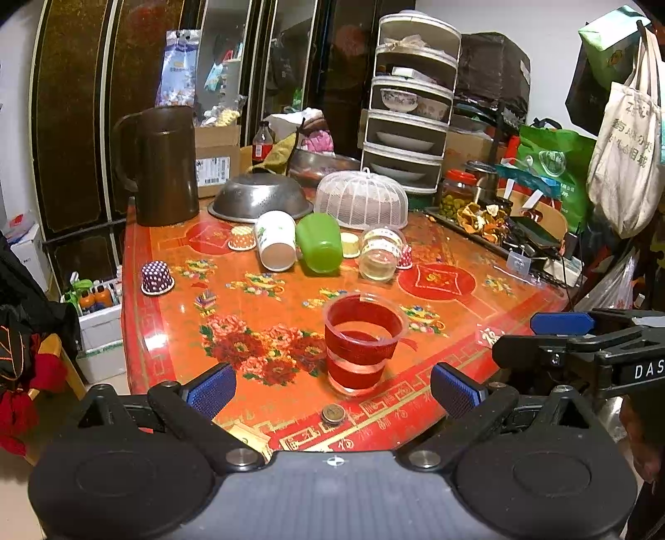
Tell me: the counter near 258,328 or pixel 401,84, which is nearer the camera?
the counter near 258,328

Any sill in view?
no

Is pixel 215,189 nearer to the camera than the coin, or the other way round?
the coin

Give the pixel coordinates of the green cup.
319,242

